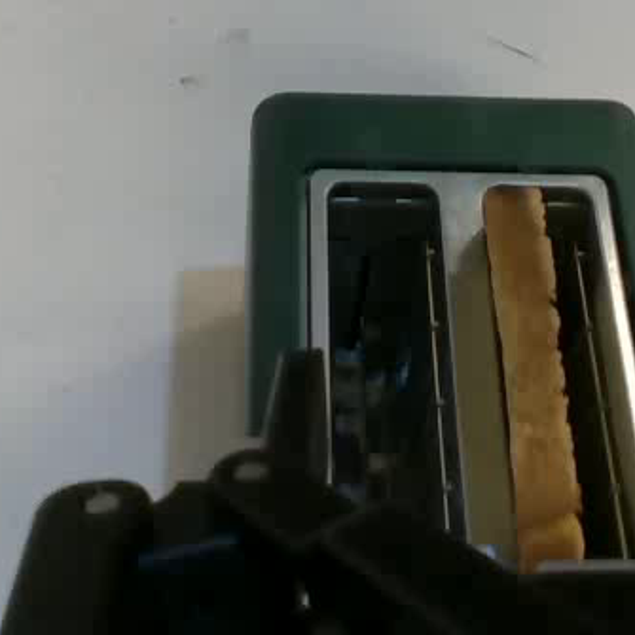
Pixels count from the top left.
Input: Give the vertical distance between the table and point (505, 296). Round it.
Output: Its height is 0.21 m.
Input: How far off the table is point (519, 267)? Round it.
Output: Its height is 0.21 m.
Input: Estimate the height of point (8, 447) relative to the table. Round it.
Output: It's 0.00 m up.
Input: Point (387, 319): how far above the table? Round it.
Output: Its height is 0.08 m.
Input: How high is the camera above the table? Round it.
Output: It's 0.46 m up.
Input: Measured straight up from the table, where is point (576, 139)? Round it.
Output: It's 0.16 m up.
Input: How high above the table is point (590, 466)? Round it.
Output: Its height is 0.13 m.
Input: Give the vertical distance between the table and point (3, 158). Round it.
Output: It's 0.00 m up.
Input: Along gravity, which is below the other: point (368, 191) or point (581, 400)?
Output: It's point (581, 400).
